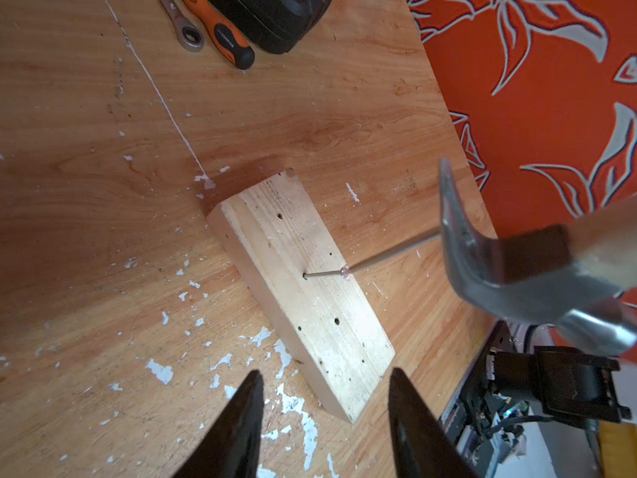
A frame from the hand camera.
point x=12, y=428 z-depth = 151 mm
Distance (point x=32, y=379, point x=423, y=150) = 517 mm
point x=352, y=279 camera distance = 256 mm
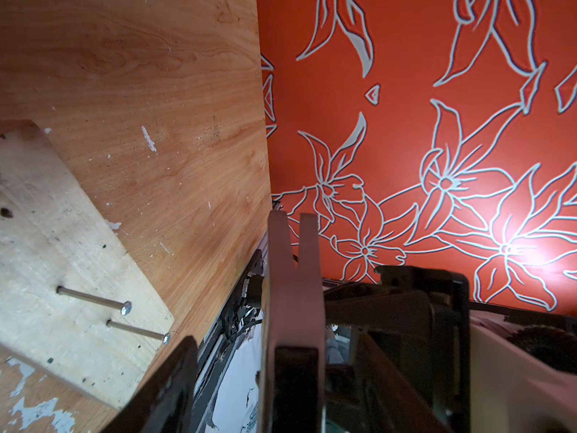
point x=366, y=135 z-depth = 635 mm
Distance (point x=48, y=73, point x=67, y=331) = 163 mm
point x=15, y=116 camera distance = 142 mm
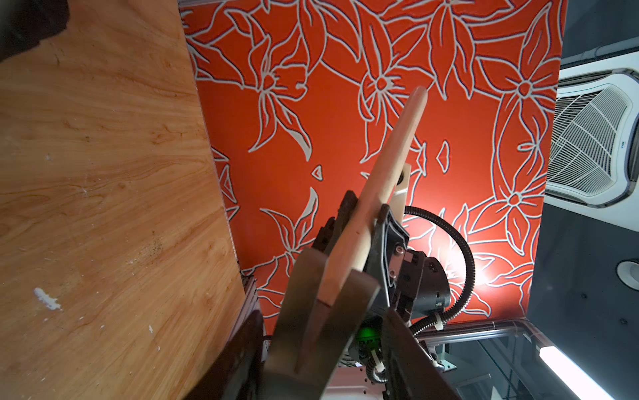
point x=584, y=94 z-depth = 1443 mm
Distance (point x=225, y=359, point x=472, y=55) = 769 mm
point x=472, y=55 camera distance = 585 mm
